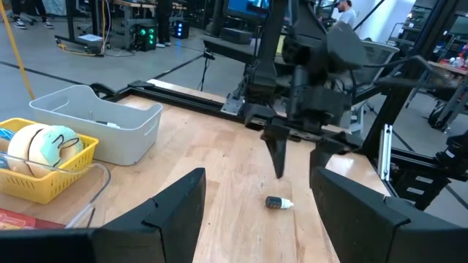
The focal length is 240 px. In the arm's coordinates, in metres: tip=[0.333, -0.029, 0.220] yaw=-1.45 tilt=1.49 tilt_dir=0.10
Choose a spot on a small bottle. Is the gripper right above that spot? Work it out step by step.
Small bottle: at (275, 203)
Where the gripper would land: below the image
Offset right in the image ≈ 0.106 m
Offset up in the image ≈ 0.231 m
Image right, in the arm's axes = (cos(yaw), sin(yaw)) = (cos(-1.45), sin(-1.45)) = (0.121, -0.993)
Image up, in the arm's axes = (-sin(yaw), cos(yaw)) = (0.993, 0.121)
Move = offset right × image right + offset up × image up = 0.106 × (0.121, -0.993) + 0.231 × (0.993, 0.121) = (0.242, -0.077) m
Goal = tip + move = (0.333, -0.029) + (0.242, -0.077) = (0.575, -0.106) m
Length of the move = √(0.242² + (-0.077)²) = 0.254 m
Lined up (within 0.02 m)? 0.254 ≥ 0.02, so no
